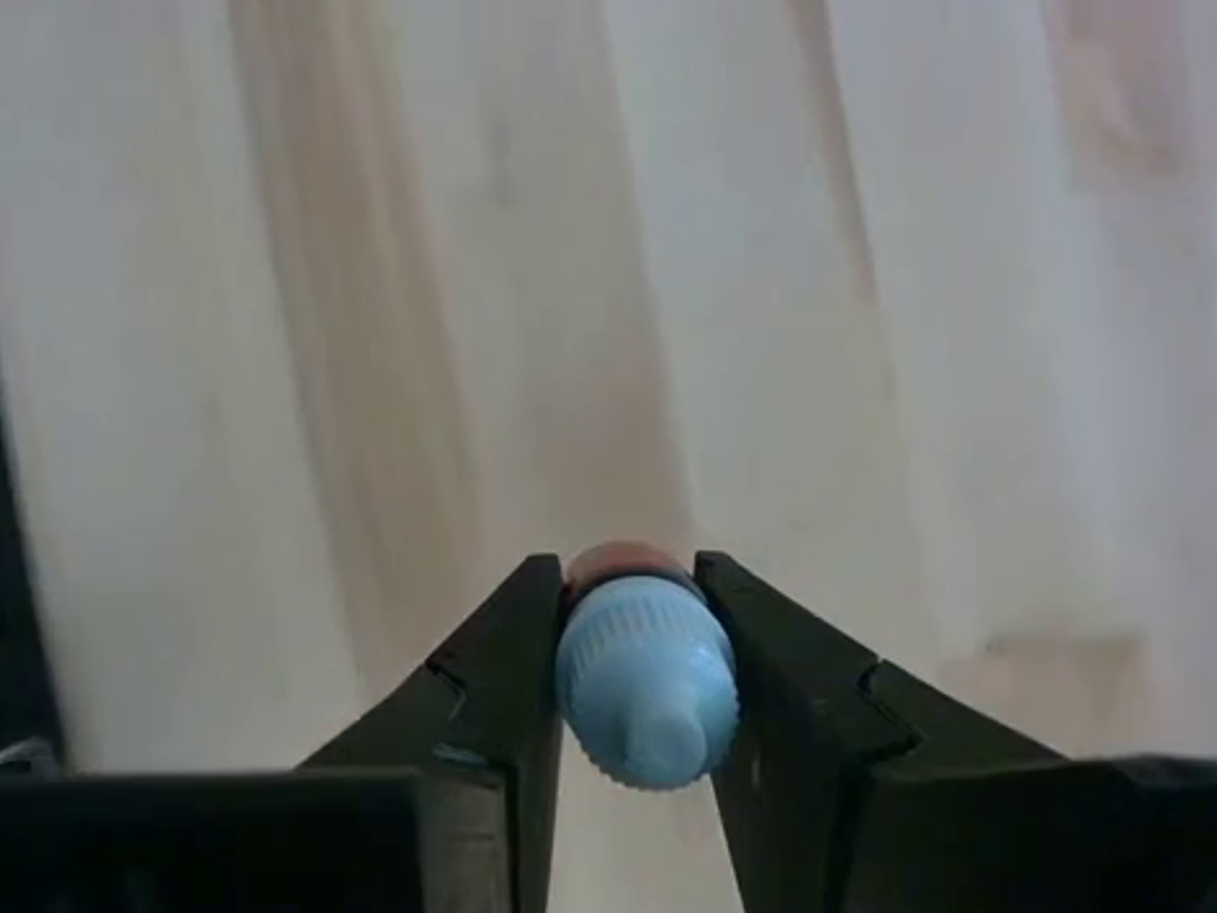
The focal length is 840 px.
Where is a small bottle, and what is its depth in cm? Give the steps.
Position in the image: (644, 657)
Endpoints: (557, 666), (732, 666)
Size in pixels = 732 − 557 = 175 px
Real size ≈ 1.6 cm
Depth = focal length × real size ÷ size in pixels = 840 × 1.6 ÷ 175 = 7.7 cm
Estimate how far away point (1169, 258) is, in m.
0.174
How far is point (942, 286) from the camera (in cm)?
17.5
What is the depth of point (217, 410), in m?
0.178
